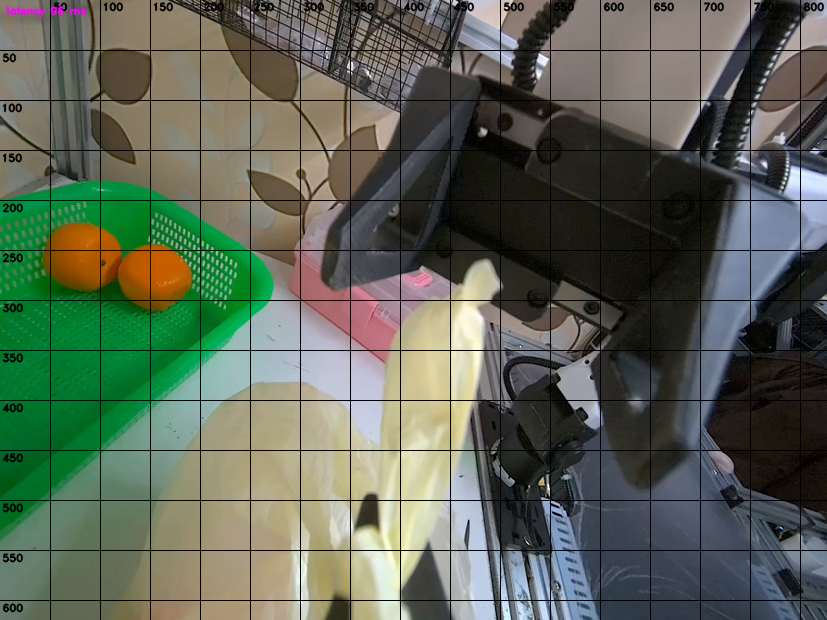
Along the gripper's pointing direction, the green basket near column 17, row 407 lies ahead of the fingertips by 21.3 cm.
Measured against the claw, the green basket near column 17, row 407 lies left.
